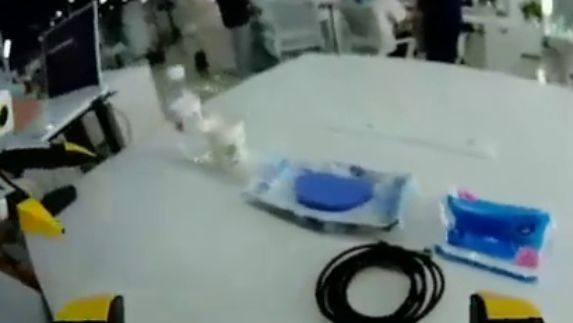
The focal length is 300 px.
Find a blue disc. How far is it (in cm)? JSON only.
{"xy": [322, 190], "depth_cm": 39.0}
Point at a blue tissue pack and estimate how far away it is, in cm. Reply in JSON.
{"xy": [499, 238], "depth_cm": 27.0}
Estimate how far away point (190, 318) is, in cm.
26.0
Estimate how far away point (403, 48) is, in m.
2.263
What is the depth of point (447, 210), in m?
0.297
